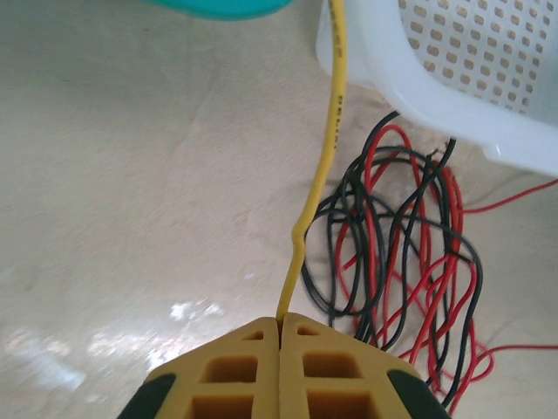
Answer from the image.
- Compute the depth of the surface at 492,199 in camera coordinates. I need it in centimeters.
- 26.2 cm.
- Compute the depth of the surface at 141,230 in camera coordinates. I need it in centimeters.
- 17.6 cm.
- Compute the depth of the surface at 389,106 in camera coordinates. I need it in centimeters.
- 21.6 cm.
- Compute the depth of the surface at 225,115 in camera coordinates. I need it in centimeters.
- 18.1 cm.
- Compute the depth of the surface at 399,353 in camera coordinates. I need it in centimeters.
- 25.4 cm.
